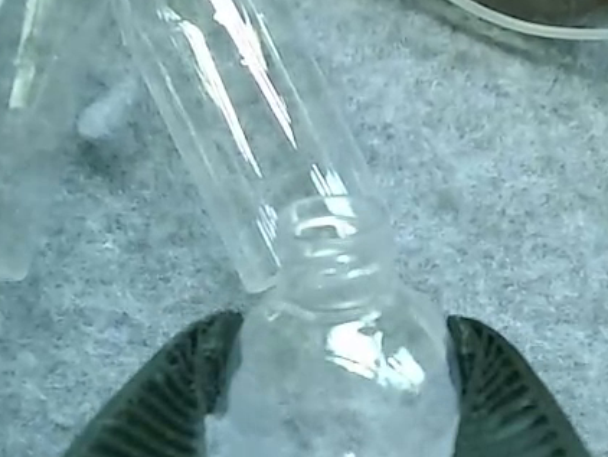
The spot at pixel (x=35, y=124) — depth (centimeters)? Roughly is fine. About 19 centimeters
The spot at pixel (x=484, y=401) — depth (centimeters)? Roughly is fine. About 10 centimeters
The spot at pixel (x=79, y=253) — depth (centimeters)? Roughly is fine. About 19 centimeters
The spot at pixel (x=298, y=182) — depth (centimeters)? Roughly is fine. About 15 centimeters
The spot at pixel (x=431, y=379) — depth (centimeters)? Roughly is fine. About 12 centimeters
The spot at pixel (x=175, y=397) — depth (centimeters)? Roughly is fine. About 11 centimeters
